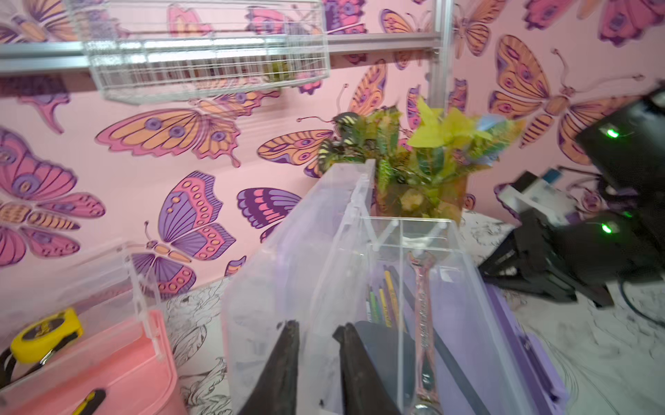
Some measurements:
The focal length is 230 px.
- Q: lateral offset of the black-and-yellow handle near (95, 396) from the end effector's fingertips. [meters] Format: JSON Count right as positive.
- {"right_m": -0.284}
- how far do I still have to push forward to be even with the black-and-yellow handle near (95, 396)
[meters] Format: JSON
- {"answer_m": 0.095}
